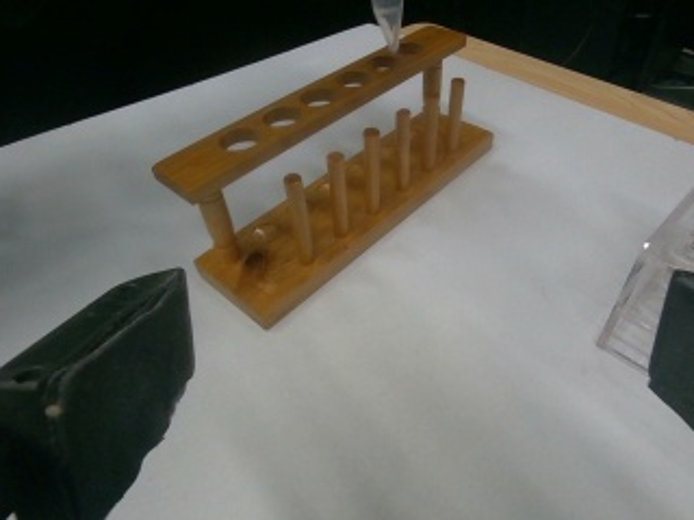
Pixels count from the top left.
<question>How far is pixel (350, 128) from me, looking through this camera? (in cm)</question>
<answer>approximately 42.6 cm</answer>
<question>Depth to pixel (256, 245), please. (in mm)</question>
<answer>approximately 300 mm</answer>
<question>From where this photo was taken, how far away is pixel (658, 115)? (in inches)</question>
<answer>approximately 17.1 in</answer>
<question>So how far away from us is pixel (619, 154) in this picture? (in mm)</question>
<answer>approximately 361 mm</answer>
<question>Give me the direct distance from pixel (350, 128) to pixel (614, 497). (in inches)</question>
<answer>approximately 13.3 in</answer>
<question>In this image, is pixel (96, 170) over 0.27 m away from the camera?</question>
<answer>yes</answer>
